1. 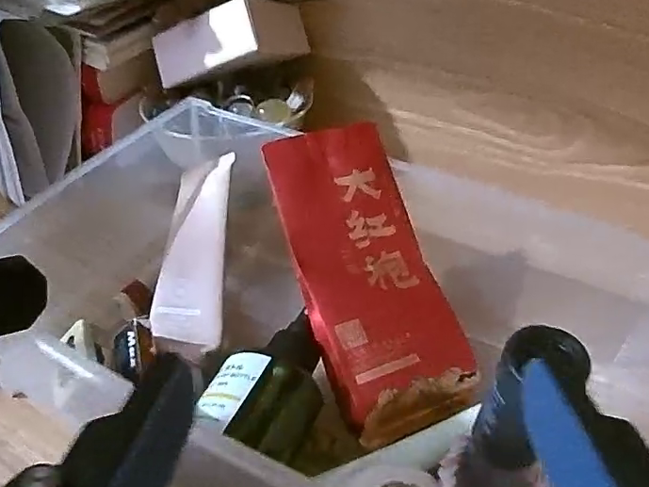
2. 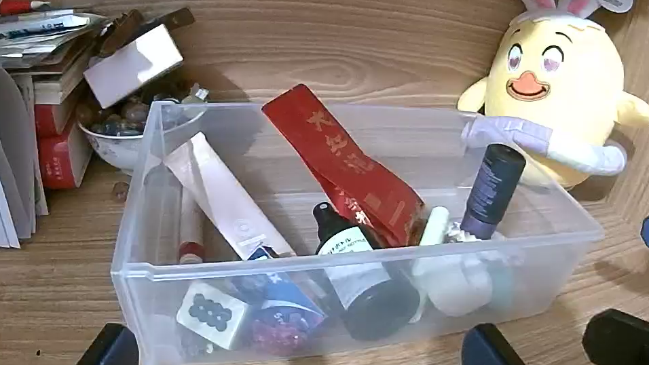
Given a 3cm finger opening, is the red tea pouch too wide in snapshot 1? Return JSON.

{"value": true}

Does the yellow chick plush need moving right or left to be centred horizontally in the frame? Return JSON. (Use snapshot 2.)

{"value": "left"}

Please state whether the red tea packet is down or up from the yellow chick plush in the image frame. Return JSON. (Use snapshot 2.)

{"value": "down"}

